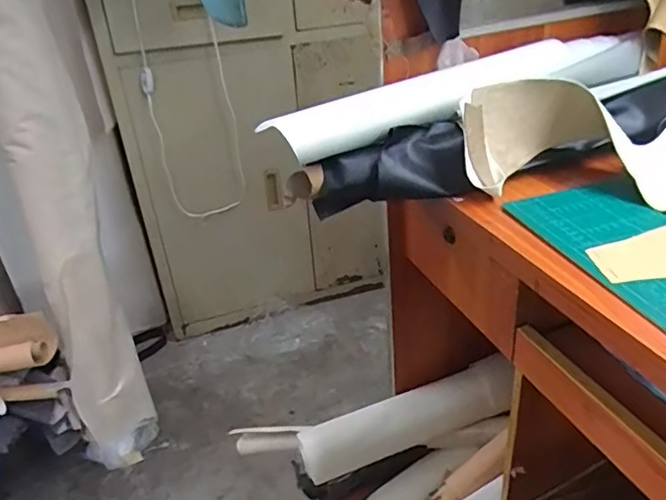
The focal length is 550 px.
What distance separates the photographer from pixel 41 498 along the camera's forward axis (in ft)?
3.847

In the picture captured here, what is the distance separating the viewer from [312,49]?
1.369 metres

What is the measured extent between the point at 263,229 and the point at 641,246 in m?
1.156

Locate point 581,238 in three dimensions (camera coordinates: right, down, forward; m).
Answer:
(0.241, -0.011, 0.531)

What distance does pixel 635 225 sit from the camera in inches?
21.74

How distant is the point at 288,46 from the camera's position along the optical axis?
1.311m

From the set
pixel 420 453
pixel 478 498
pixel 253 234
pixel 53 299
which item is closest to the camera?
pixel 478 498

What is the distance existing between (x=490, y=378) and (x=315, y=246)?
821mm

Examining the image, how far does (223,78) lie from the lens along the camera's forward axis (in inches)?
50.94

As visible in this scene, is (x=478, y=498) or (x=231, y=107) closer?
(x=478, y=498)

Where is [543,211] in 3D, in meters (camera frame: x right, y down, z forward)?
(0.224, -0.041, 0.582)

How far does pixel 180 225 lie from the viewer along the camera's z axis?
4.939 feet

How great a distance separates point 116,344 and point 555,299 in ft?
3.327

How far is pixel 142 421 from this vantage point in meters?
1.279

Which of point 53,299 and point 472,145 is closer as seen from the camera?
point 472,145

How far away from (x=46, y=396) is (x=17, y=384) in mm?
76

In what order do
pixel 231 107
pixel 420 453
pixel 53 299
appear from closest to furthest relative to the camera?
pixel 420 453 < pixel 53 299 < pixel 231 107

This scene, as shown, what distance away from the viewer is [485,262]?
61.1 cm

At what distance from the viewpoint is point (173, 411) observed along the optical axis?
132.9cm

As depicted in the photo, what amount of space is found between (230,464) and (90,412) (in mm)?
326

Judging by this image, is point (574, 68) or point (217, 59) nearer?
point (574, 68)

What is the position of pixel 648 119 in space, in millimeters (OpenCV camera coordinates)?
(394, -163, 684)

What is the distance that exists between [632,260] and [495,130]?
214 mm
